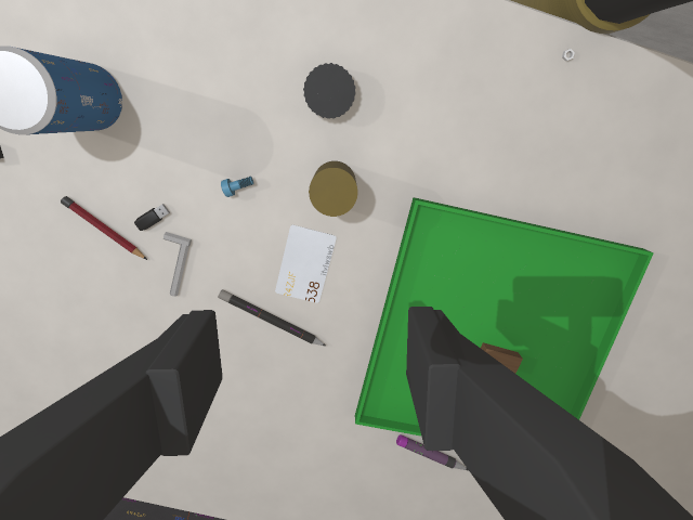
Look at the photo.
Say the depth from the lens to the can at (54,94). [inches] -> Looking through the camera, the can at (54,94) is about 14.1 in away.
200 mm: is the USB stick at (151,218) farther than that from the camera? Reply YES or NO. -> YES.
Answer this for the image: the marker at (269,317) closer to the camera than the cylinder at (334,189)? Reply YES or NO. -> NO.
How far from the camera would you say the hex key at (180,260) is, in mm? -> Looking through the camera, the hex key at (180,260) is about 516 mm away.
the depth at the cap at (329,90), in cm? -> In this image, the depth of the cap at (329,90) is roughly 44.8 cm.
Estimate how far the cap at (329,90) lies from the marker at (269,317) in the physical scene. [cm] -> Measured point to point, the marker at (269,317) and the cap at (329,90) are 26.3 cm apart.
